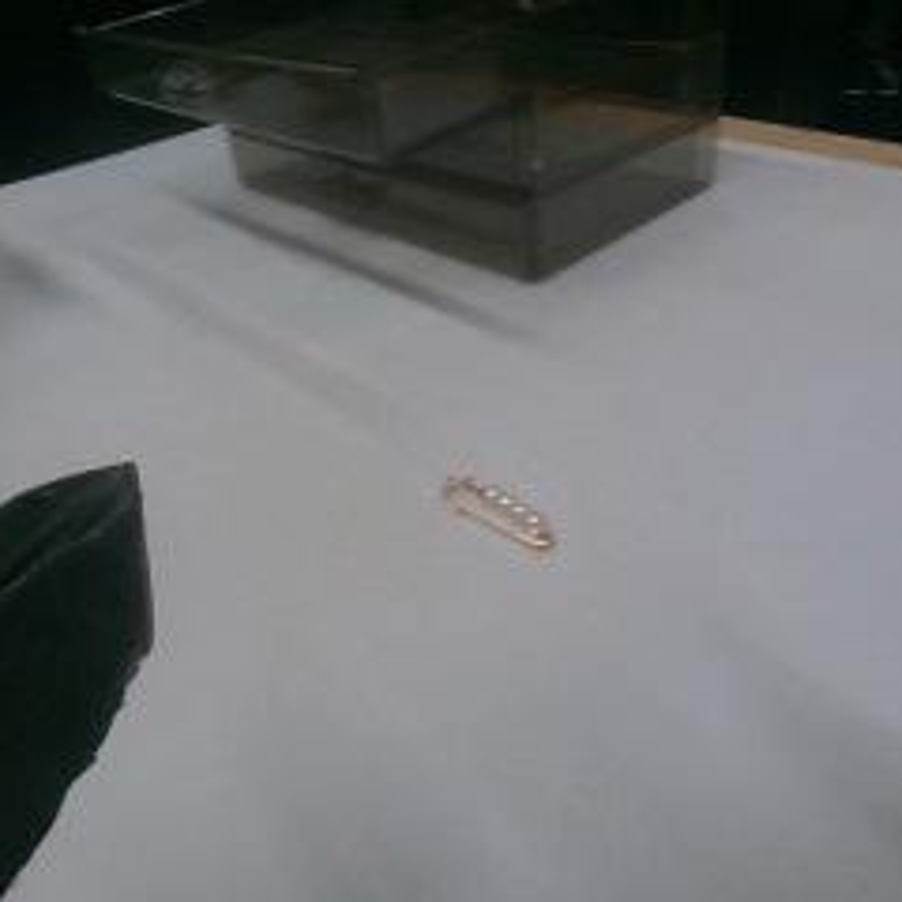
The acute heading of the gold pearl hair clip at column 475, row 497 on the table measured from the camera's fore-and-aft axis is 41°.
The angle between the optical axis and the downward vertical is 53°.
